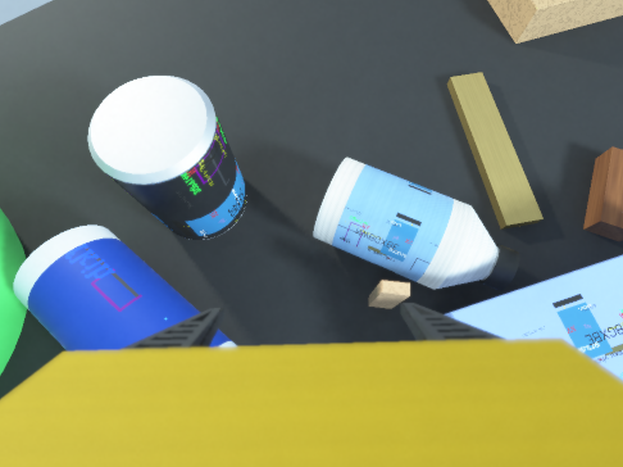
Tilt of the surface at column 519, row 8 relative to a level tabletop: 90 deg
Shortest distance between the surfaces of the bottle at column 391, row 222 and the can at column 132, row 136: 6.5 cm
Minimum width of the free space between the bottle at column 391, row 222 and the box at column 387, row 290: 1.2 cm
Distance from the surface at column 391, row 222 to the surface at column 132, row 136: 16.3 cm
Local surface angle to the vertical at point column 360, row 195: 83 deg
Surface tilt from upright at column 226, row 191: 0 deg
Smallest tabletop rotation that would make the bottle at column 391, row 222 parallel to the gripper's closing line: 26 deg
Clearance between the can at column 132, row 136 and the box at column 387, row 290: 12.1 cm
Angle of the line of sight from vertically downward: 19 deg
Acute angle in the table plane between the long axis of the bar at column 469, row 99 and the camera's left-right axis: 80 deg
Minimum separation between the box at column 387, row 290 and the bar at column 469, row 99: 10.8 cm
